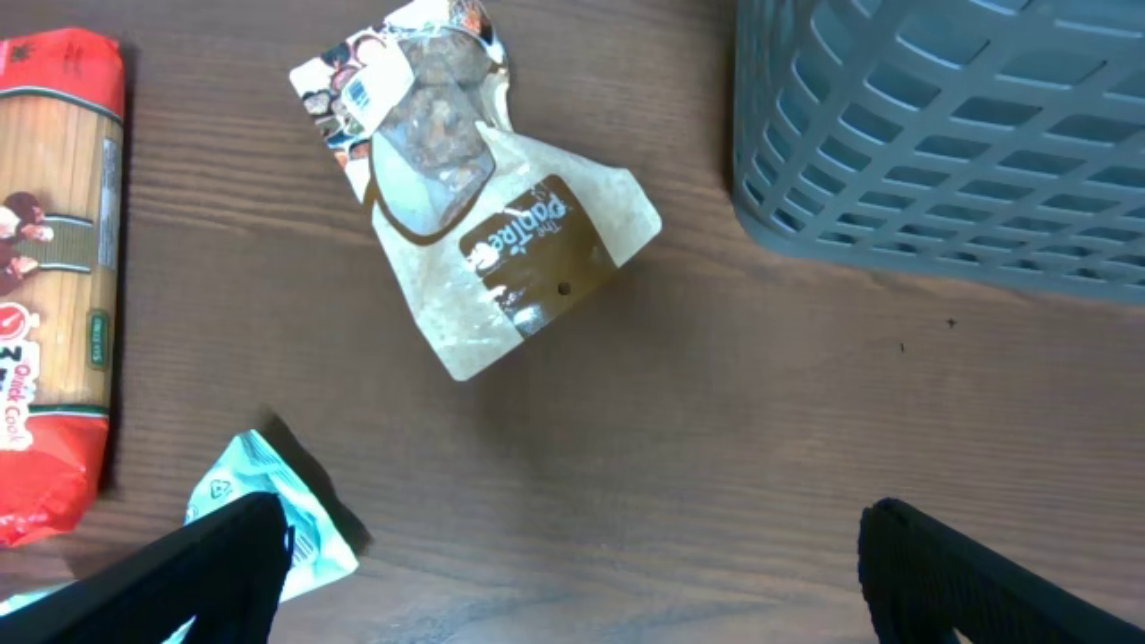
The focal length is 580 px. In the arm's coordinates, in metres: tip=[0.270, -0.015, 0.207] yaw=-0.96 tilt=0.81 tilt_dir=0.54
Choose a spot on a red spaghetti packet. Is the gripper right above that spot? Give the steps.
Red spaghetti packet: pixel (61, 65)
Going straight down, the gripper lands at: (539, 533)
Gap right in the picture ≈ -0.283 m
Gap up in the picture ≈ 0.248 m
Picture right, in the arm's axes = (cos(yaw), sin(yaw)) = (cos(-0.96), sin(-0.96)) = (0.574, -0.819)
Picture up, in the arm's axes = (-sin(yaw), cos(yaw)) = (0.819, 0.574)
Move = gap right × picture right + gap up × picture up = -0.283 × (0.574, -0.819) + 0.248 × (0.819, 0.574) = (0.041, 0.374) m
Goal = tip + move = (0.270, -0.015) + (0.041, 0.374) = (0.311, 0.359) m
Distance to move = √(0.041² + 0.374²) = 0.376 m
Lined up (within 0.02 m)? 0.376 ≥ 0.02, so no
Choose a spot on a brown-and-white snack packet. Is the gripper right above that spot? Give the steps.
Brown-and-white snack packet: pixel (510, 222)
Going straight down, the gripper lands at: (539, 533)
Gap right in the picture ≈ -0.022 m
Gap up in the picture ≈ 0.158 m
Picture right, in the arm's axes = (cos(yaw), sin(yaw)) = (cos(-0.96), sin(-0.96)) = (0.574, -0.819)
Picture up, in the arm's axes = (-sin(yaw), cos(yaw)) = (0.819, 0.574)
Move = gap right × picture right + gap up × picture up = -0.022 × (0.574, -0.819) + 0.158 × (0.819, 0.574) = (0.117, 0.109) m
Goal = tip + move = (0.270, -0.015) + (0.117, 0.109) = (0.387, 0.094) m
Distance to move = √(0.117² + 0.109²) = 0.160 m
Lined up (within 0.02 m)? 0.160 ≥ 0.02, so no
